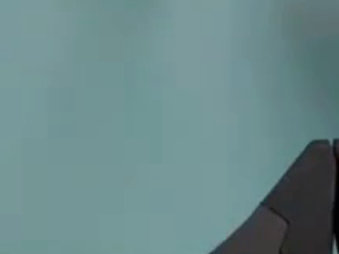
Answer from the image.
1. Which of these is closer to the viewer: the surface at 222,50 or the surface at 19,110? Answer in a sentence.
It's the surface at 19,110.
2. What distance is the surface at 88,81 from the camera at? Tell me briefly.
Looks like 0.420 metres.
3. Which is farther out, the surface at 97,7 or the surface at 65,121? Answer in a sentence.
My answer is the surface at 97,7.
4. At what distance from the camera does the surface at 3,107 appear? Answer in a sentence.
It's 0.390 metres away.
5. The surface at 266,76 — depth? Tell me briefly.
0.449 metres from the camera.
